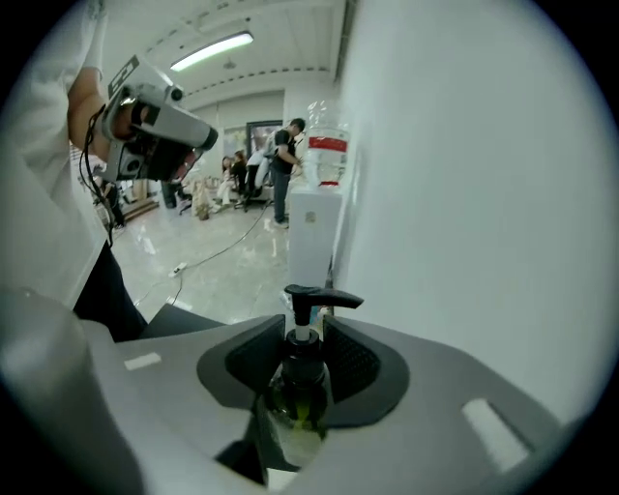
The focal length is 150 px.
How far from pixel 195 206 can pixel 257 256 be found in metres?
1.886

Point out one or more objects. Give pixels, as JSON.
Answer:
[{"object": "green pump bottle", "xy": [292, 411]}]

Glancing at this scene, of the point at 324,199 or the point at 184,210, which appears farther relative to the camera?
the point at 184,210

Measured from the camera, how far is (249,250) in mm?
1704

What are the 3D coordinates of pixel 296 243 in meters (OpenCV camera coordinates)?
(-0.075, -0.014, 0.890)

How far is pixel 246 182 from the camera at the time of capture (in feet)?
9.012

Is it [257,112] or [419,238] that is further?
[257,112]

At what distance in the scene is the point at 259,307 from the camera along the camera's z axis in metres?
1.081

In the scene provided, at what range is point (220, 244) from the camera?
5.805 ft

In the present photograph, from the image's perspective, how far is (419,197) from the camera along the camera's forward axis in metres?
0.249

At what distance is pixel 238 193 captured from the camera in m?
3.002

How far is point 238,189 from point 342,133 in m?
2.969

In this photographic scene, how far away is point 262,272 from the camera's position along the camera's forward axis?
1429 millimetres

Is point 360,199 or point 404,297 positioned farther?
point 360,199

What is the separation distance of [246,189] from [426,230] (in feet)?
10.441

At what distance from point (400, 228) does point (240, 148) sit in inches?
160.66

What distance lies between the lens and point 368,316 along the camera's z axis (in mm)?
453

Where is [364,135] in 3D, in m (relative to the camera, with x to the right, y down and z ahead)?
(0.279, -0.554, 0.610)
